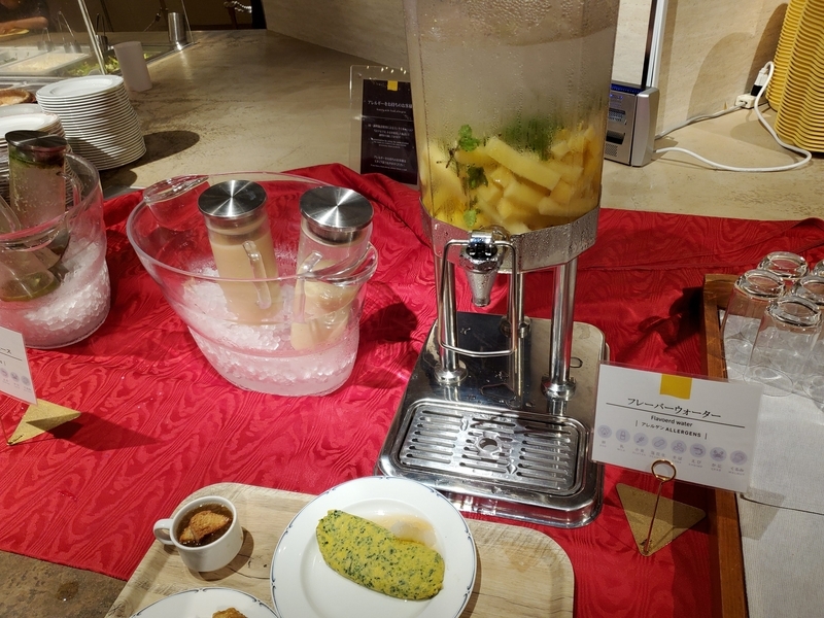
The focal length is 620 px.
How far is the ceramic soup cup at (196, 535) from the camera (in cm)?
64.5
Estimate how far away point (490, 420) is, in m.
0.793
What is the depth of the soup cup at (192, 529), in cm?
64.5
